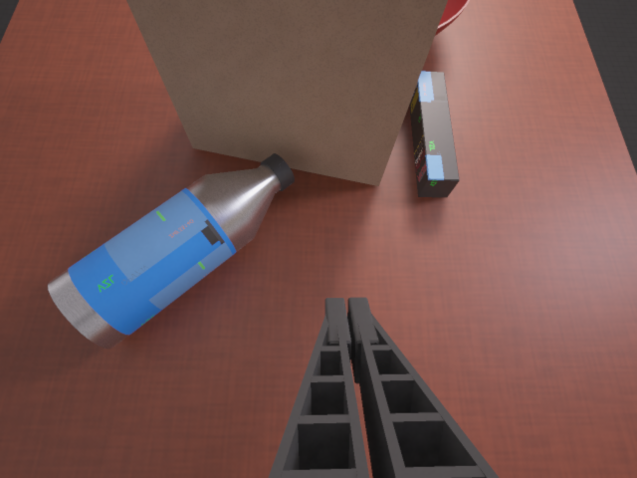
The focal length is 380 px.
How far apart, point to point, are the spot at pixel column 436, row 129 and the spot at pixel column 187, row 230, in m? About 0.236 m
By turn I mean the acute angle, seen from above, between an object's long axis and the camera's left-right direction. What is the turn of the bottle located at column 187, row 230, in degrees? About 42°
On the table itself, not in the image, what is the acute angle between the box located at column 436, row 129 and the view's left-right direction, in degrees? About 89°
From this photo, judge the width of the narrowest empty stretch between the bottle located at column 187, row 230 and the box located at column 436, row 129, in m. About 0.116 m
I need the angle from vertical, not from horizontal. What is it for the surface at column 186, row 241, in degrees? About 60°
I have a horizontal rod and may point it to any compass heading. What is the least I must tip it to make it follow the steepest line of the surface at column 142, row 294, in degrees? About 51°
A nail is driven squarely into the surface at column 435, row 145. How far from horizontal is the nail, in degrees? About 90°
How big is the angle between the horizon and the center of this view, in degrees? About 68°
